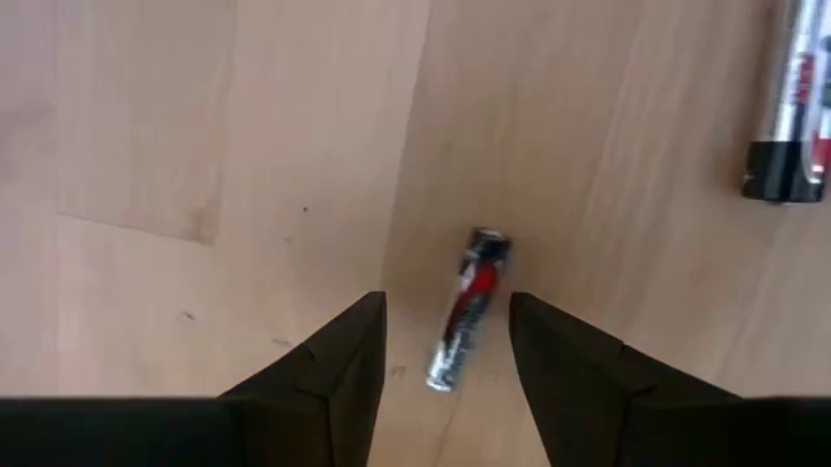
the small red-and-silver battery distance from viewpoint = 4in
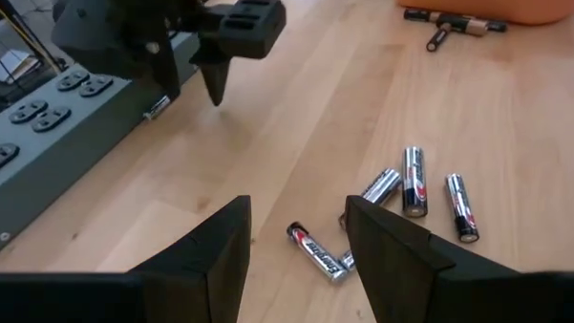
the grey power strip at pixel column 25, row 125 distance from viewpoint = 11in
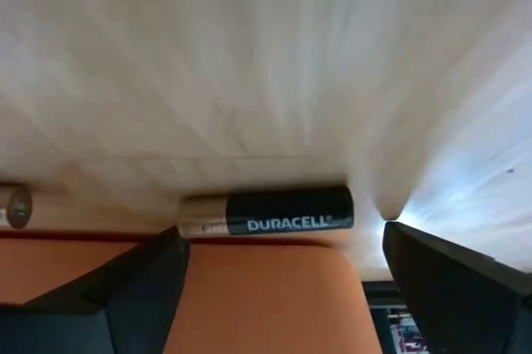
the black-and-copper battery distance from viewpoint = 3in
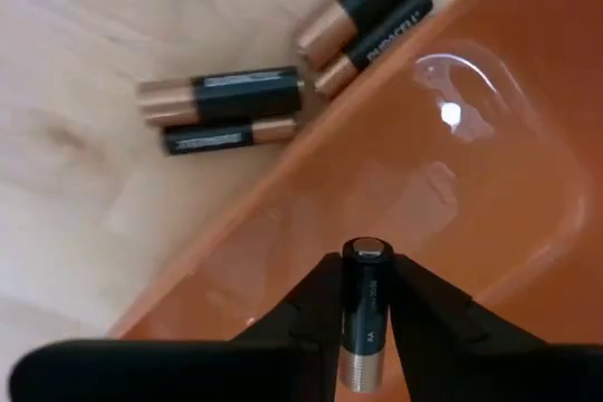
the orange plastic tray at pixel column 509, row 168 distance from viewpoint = 6in
